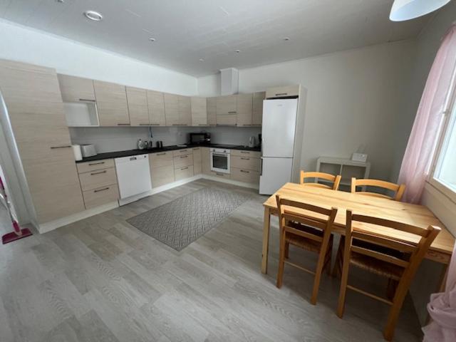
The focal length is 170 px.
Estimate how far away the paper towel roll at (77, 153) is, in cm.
261.9
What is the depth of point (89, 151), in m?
2.89
